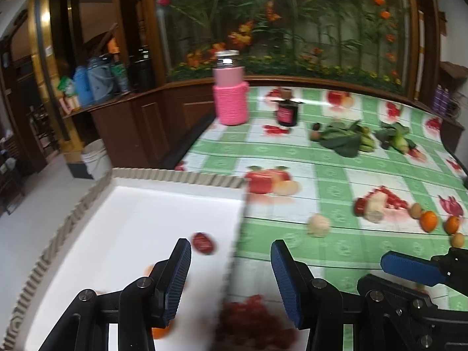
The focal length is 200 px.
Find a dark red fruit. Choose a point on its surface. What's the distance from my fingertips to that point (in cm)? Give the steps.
Where the fingertips would meet: pixel (229, 249), depth: about 13.1 cm
Dark red fruit: pixel (203, 243), depth: about 20.8 cm
Forward = object depth - fingertip depth = 20.8 - 13.1 = 7.7 cm
Right of the fingertips: about -2.7 cm
Down from the fingertips: about 1.4 cm
Total distance = sqrt(forward^2 + right^2 + down^2) = sqrt(7.7^2 + (-2.7)^2 + 1.4^2) = 8.3 cm
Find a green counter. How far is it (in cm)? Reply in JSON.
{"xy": [348, 179], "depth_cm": 30.1}
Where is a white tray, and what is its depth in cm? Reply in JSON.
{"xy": [127, 212], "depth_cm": 26.5}
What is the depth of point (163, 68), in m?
1.151
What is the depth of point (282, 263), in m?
0.096
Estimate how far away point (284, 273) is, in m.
0.091
